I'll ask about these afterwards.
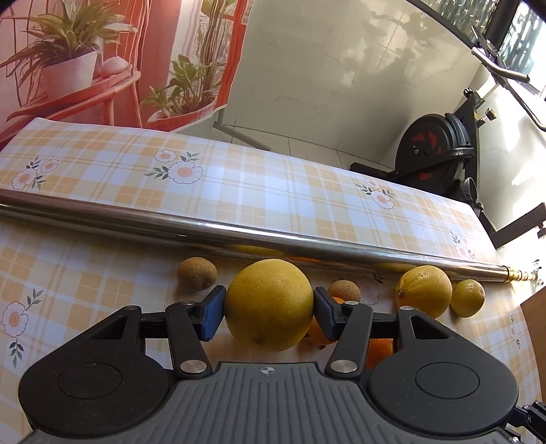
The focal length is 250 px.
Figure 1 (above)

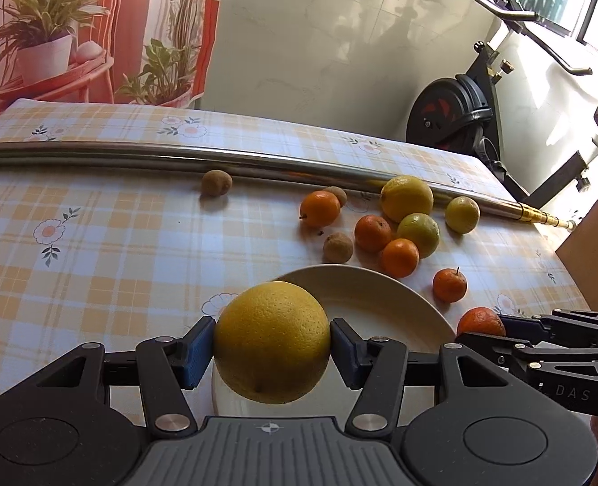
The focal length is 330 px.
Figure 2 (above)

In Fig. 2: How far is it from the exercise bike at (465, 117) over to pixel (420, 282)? approximately 104.1 cm
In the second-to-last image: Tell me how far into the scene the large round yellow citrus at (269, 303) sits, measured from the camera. approximately 12.5 cm
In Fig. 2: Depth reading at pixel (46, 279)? approximately 20.6 cm
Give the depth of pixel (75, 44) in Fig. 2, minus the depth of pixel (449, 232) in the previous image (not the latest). 15.2 cm
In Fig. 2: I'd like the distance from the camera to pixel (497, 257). approximately 39.9 cm
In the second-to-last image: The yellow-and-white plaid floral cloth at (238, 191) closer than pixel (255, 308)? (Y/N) N
